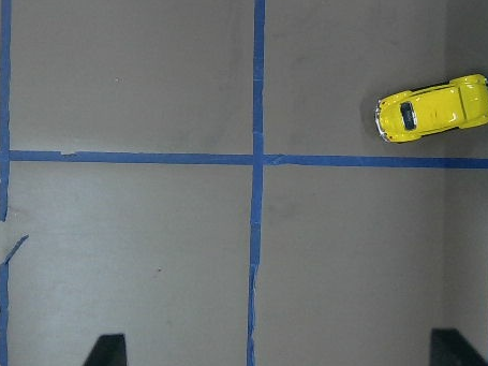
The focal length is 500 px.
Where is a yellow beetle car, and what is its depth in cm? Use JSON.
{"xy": [461, 102], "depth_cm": 44.8}
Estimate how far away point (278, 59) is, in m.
0.48
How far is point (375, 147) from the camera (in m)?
0.48
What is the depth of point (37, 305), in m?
0.49
